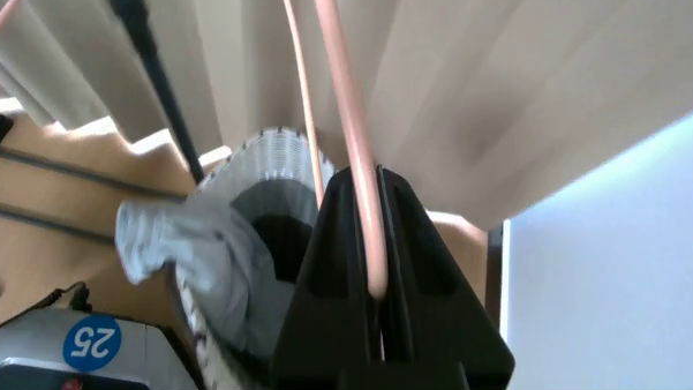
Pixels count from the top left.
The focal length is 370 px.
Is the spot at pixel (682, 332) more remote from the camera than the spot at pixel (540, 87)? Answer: No.
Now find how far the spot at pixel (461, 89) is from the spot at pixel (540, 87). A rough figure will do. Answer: About 6 inches.
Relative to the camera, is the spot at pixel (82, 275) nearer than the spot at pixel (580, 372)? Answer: No.
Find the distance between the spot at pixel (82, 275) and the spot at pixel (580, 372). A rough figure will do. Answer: About 46 inches.
